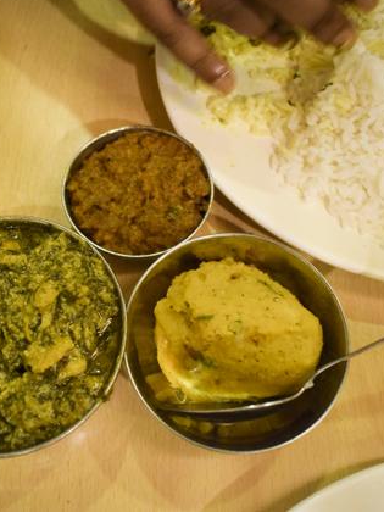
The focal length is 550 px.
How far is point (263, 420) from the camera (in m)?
0.26
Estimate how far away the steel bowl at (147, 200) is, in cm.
29.4
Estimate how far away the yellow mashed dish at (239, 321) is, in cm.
24.5
